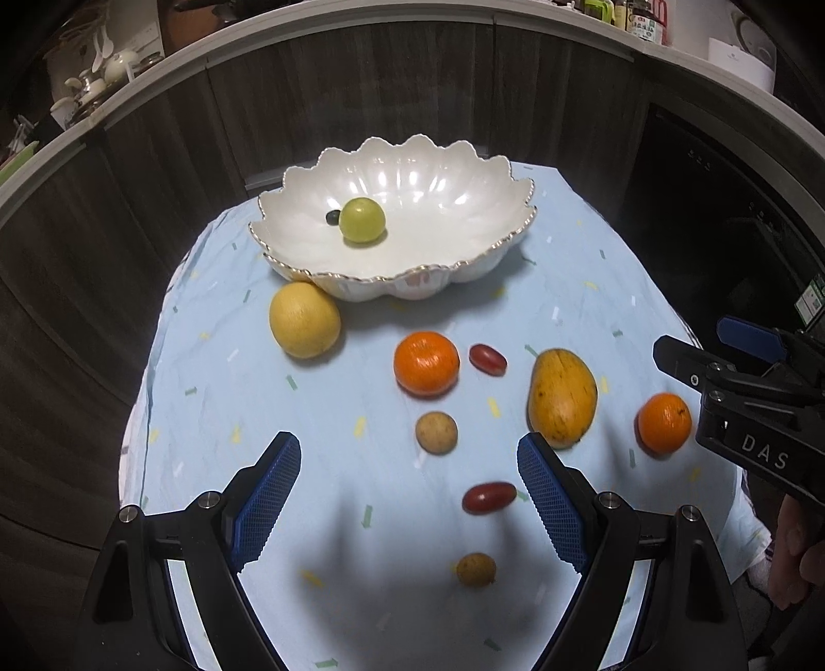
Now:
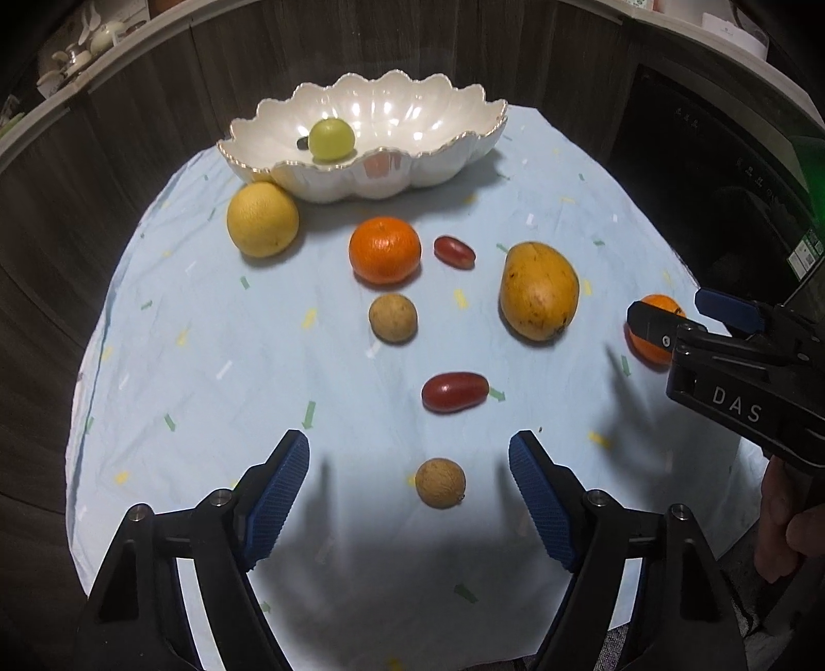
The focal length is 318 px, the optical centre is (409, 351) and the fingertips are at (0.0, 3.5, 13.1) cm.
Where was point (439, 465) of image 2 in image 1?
[476, 558]
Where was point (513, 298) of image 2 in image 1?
[540, 416]
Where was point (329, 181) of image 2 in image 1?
[370, 289]
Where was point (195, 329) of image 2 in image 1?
[248, 427]
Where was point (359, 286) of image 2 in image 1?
[402, 395]
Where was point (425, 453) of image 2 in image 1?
[465, 549]
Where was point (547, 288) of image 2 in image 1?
[570, 408]
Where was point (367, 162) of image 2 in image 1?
[409, 278]
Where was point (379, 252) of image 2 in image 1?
[423, 372]
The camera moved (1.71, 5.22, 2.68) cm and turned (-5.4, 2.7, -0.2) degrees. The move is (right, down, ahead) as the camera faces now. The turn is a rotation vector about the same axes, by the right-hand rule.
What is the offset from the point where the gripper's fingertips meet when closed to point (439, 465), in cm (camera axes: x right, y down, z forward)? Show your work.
In image 1: (476, 558)
Lens distortion: too large to triangulate
Estimated depth ≈ 13.0 cm
Right of the camera ≈ 1.3 cm
Down from the camera ≈ 4.9 cm
From the fingertips = (right, down, depth) - fingertips = (1.3, 4.9, 13.0) - (0.0, 3.5, 13.1) = (1.3, 1.4, -0.1) cm
Would closing now pinch that exact spot? maybe
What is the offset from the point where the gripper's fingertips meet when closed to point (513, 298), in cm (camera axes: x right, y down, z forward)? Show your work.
In image 1: (540, 416)
Lens distortion: too large to triangulate
Estimated depth ≈ 16.6 cm
Right of the camera ≈ 5.7 cm
Down from the camera ≈ -2.9 cm
From the fingertips = (right, down, depth) - fingertips = (5.7, -2.9, 16.6) - (0.0, 3.5, 13.1) = (5.7, -6.4, 3.5) cm
Would closing now pinch that exact spot? no
